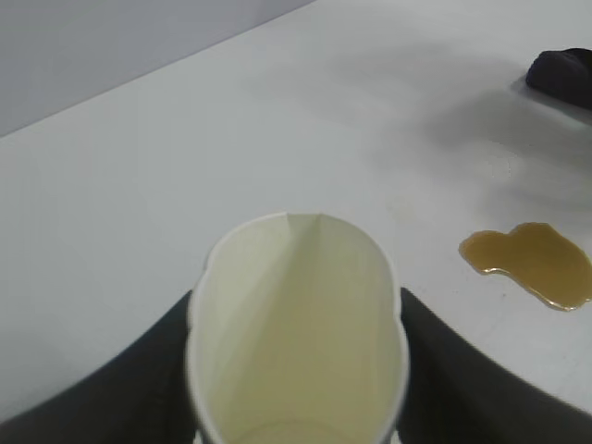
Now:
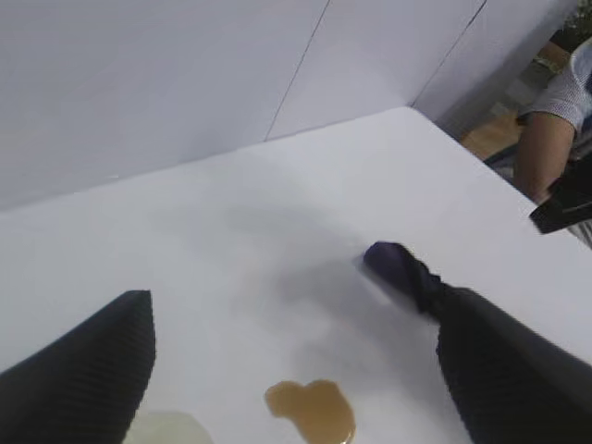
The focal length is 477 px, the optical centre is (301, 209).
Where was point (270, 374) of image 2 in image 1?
[459, 227]
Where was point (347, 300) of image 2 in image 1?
[523, 131]
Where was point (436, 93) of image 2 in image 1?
out of view
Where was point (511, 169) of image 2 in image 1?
out of view
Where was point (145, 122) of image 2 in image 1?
out of view
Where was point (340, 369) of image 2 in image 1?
[547, 208]
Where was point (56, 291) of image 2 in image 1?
[174, 180]
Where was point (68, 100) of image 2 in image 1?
out of view
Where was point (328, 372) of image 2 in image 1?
[532, 214]
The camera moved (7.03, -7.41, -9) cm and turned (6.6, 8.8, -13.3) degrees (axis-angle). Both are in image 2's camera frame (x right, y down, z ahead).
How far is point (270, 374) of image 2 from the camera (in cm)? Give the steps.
In image 1: (459, 227)
Lens distortion: small
With the camera's turn undone = (459, 227) rotated by (-6.6, -8.8, 13.3) degrees = (369, 307)
Disparity in x = 369 − 270 = 99 px
Pixels from centre = 369 − 301 = 68 px
Depth = (focal length × move right − pixels from centre × move ahead) ÷ disparity = (477 × 7.03 − 68 × (-9)) ÷ 99 = (3353.31 − (-612)) ÷ 99 = 3965.31 ÷ 99 = 40.1 cm
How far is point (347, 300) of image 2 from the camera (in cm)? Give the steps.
In image 1: (523, 131)
Lens distortion: small
With the camera's turn undone = (523, 131) rotated by (-6.6, -8.8, 13.3) degrees = (444, 231)
Disparity in x = 444 − 347 = 97 px
Pixels from centre = 444 − 301 = 143 px
Depth = (focal length × move right − pixels from centre × move ahead) ÷ disparity = (477 × 7.03 − 143 × (-9)) ÷ 97 = (3353.31 − (-1287)) ÷ 97 = 4640.31 ÷ 97 = 47.8 cm
